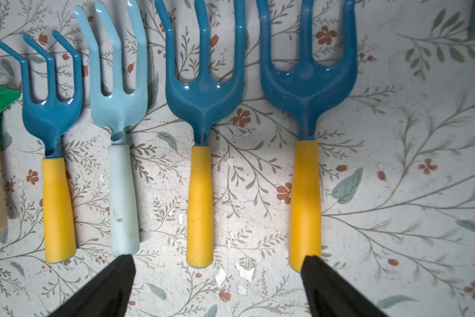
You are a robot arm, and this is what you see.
- the hand fork located at (203, 100) offset from fingertips along pointing direction: 109 mm.
- side shift to align with the hand fork located at (203, 100): Left 17 mm.
- TCP delta to the hand rake located at (48, 117): Left 185 mm, up 39 mm, forward 131 mm.
- Up/down (gripper camera) from the gripper's centerline to the hand fork located at (203, 100): Up.
